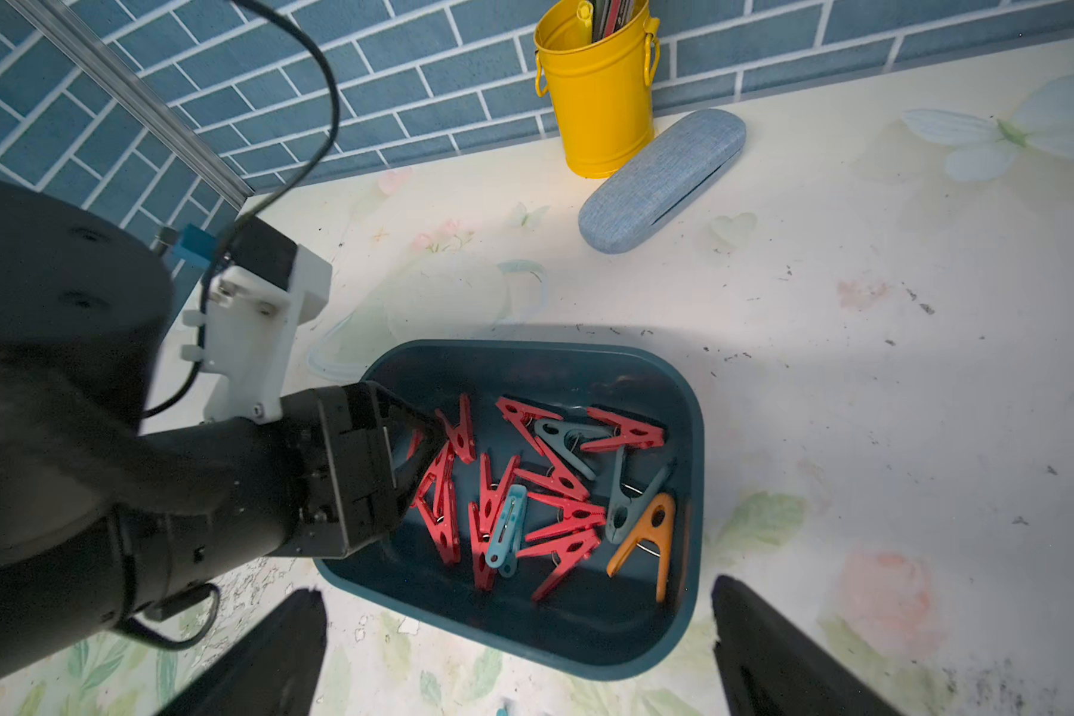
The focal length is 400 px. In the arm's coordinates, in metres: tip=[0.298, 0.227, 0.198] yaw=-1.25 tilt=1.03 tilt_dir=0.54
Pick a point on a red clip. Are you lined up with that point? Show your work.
Red clip: pixel (642, 436)
Going straight down, the gripper lands at: (614, 616)
Gap right in the image ≈ 0.033 m
Gap up in the image ≈ 0.101 m
Image right, in the arm's axes = (cos(yaw), sin(yaw)) = (cos(-1.25), sin(-1.25)) = (0.315, -0.949)
Image up, in the arm's axes = (-sin(yaw), cos(yaw)) = (0.949, 0.315)
Move = gap right · image right + gap up · image up = 0.033 · (0.315, -0.949) + 0.101 · (0.949, 0.315) = (0.106, 0.000) m
Target = tip + move = (0.298, 0.227) + (0.106, 0.000) = (0.404, 0.227) m
Length of the move = √(0.106² + 0.000²) = 0.106 m
Lined up (within 0.02 m)? 0.106 ≥ 0.02, so no
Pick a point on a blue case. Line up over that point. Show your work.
Blue case: pixel (694, 153)
Going straight down, the gripper lands at: (614, 616)
Gap right in the image ≈ 0.112 m
Gap up in the image ≈ 0.320 m
Image right, in the arm's axes = (cos(yaw), sin(yaw)) = (cos(-1.25), sin(-1.25)) = (0.315, -0.949)
Image up, in the arm's axes = (-sin(yaw), cos(yaw)) = (0.949, 0.315)
Move = gap right · image right + gap up · image up = 0.112 · (0.315, -0.949) + 0.320 · (0.949, 0.315) = (0.339, -0.005) m
Target = tip + move = (0.298, 0.227) + (0.339, -0.005) = (0.637, 0.222) m
Length of the move = √(0.339² + (-0.005)²) = 0.339 m
Already lined up (within 0.02 m)? 0.339 ≥ 0.02, so no
